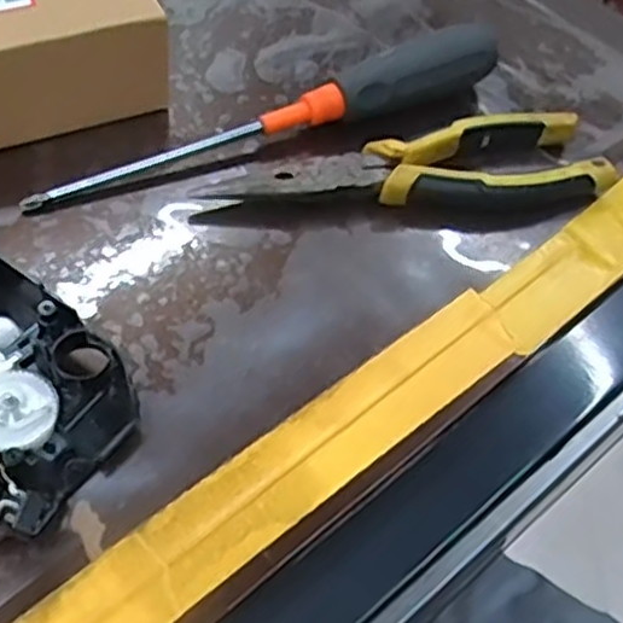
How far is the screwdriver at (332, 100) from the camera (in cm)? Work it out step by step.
Opposite edges: (20, 205), (495, 45)
Actual span across the view ≈ 24.4 cm
Apparent span = √((495 − 20)² + (205 − 45)²) = 501 px
Focal length ≈ 820 px
Depth = focal length × actual span / apparent span = 820 × 24.4 / 501 = 39.9 cm
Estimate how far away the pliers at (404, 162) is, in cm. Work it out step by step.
Opposite edges: (201, 191), (605, 191)
Actual span across the view ≈ 19.2 cm
Apparent span = 605 − 201 = 404 px
Depth = focal length × actual span / apparent span = 820 × 19.2 / 404 = 39.0 cm
